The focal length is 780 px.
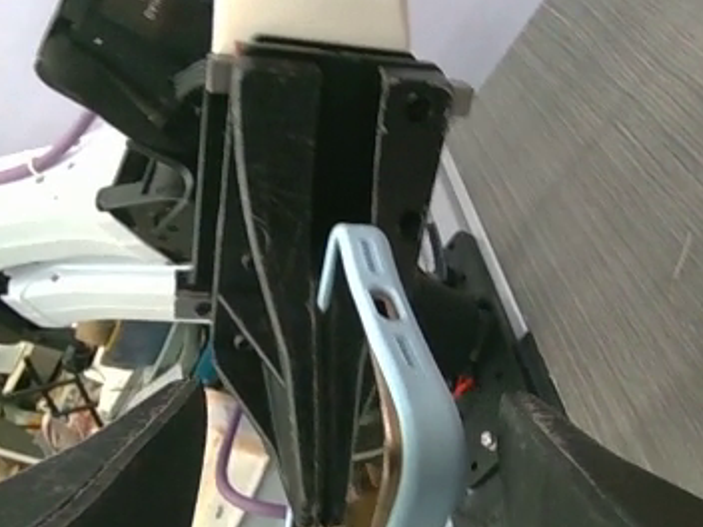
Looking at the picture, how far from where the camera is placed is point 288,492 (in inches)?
8.10

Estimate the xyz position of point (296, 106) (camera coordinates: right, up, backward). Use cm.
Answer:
(-1.4, 4.1, -21.1)

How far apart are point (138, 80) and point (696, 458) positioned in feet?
0.905

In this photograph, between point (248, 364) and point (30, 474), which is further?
point (248, 364)

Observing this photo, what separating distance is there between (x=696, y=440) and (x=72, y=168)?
325mm

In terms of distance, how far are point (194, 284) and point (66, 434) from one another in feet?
11.091

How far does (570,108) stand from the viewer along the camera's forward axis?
0.531 meters

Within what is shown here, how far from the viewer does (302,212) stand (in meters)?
0.214

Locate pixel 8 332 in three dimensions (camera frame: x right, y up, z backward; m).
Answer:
(-0.223, -0.045, -0.509)

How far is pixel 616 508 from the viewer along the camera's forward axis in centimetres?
8.4

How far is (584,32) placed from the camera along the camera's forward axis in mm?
550

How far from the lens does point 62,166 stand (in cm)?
40.6

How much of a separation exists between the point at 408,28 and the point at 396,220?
61mm

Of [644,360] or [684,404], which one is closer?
[684,404]

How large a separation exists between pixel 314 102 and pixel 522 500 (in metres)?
0.126

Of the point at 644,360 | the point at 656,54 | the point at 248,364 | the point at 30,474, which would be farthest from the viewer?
the point at 656,54

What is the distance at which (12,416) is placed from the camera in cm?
354.5

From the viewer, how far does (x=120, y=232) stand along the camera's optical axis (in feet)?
1.273

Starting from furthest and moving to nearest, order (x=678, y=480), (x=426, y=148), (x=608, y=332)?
(x=608, y=332) → (x=678, y=480) → (x=426, y=148)

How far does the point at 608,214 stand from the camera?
17.74 inches

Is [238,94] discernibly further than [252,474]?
No

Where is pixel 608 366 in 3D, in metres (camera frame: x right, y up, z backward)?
(0.133, -0.054, -0.402)

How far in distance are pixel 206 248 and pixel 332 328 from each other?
67 millimetres
